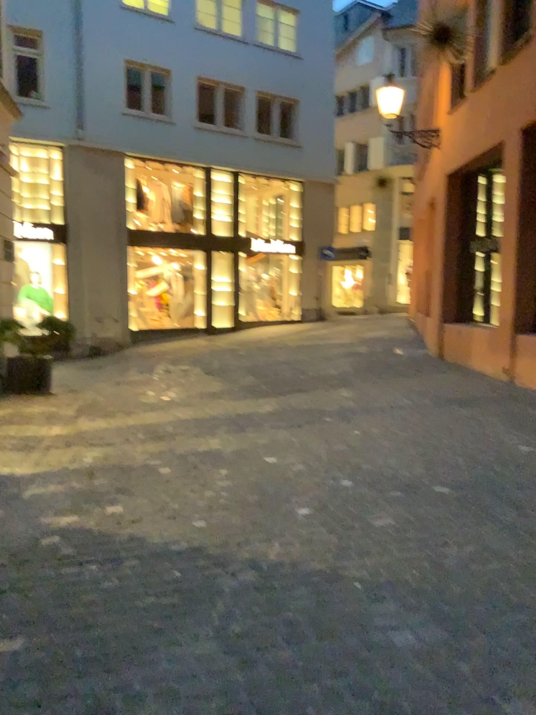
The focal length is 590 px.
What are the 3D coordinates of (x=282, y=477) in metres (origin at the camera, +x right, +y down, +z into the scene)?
(0.10, 0.87, 4.02)

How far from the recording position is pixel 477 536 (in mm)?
2924

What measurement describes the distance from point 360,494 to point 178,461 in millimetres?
1550

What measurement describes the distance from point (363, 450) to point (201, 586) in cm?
234

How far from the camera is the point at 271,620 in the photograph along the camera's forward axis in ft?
7.40

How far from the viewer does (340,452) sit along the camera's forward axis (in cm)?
459

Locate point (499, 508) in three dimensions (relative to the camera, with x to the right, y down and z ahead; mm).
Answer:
(1285, 875, 3275)

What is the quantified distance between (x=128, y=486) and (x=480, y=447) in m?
2.60

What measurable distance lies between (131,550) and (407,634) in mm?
1420

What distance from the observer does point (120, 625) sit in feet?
7.48

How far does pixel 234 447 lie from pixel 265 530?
1.81m

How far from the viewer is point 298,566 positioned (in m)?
2.69

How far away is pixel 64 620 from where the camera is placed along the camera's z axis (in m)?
2.33

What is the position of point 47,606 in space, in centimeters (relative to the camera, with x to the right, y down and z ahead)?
(-90, 105, 244)

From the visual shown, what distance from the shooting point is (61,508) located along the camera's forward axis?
357 centimetres

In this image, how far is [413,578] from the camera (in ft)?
8.32

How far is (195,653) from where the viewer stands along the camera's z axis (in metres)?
2.08
